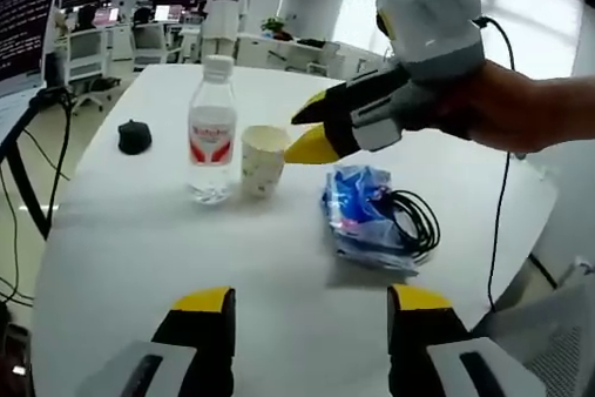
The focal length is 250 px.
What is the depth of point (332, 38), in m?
4.49
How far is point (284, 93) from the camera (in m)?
0.78
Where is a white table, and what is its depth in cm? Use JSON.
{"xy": [162, 253], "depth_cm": 22.1}
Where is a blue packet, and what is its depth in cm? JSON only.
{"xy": [359, 212], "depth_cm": 31.7}
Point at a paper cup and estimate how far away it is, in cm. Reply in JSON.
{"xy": [262, 159], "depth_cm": 28.8}
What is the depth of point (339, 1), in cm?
419.4
